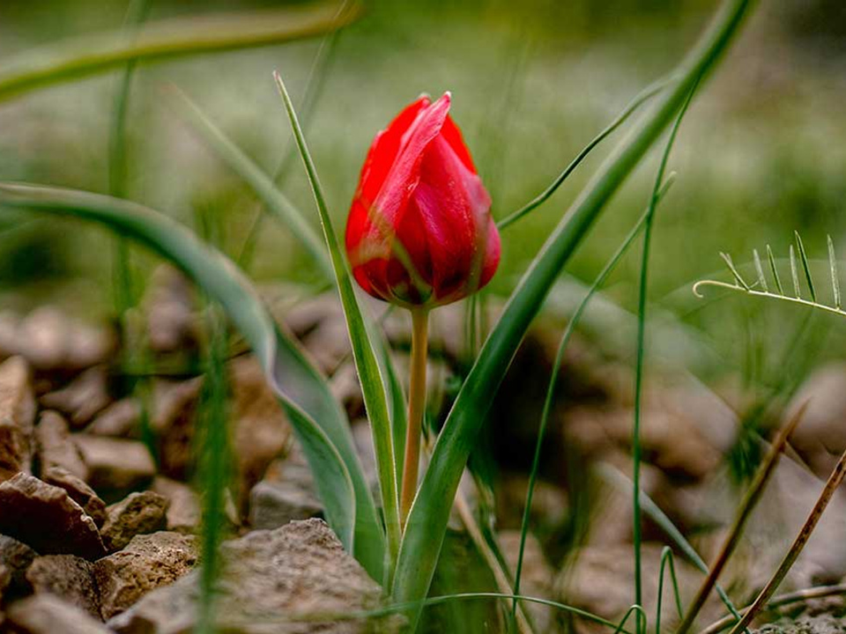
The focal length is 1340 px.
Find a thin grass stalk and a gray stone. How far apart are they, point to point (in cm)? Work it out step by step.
Thin grass stalk: pixel (641, 310), depth ≈ 26.4 cm
Gray stone: pixel (143, 569), depth ≈ 26.6 cm
Gap across the image ≈ 11.1 cm
Depth gap = 26.6 - 26.4 = 0.2 cm
Distance = √(gap across the image² + depth gap²) = √(11.1² + 0.2²) = 11.1 cm
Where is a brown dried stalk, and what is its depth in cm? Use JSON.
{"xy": [741, 517], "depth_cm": 25.2}
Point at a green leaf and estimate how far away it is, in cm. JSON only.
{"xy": [358, 337], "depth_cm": 27.5}
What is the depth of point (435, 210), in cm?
27.1
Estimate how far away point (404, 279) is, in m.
0.28
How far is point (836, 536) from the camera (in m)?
0.36
